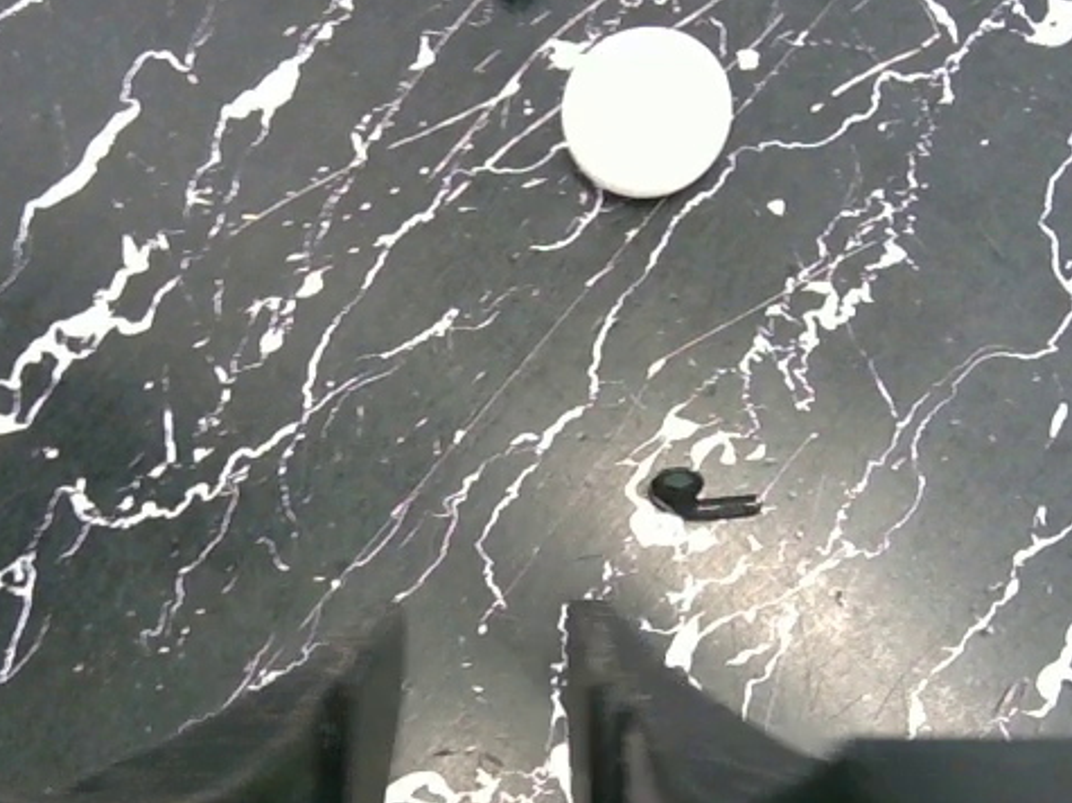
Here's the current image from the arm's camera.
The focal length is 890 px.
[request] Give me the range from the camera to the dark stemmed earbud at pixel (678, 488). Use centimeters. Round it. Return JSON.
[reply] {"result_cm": 26}
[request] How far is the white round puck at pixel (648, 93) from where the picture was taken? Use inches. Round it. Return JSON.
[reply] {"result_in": 10}
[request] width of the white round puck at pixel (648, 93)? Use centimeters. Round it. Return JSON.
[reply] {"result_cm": 5}
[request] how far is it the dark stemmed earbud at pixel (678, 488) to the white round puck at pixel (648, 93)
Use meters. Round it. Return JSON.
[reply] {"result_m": 0.12}
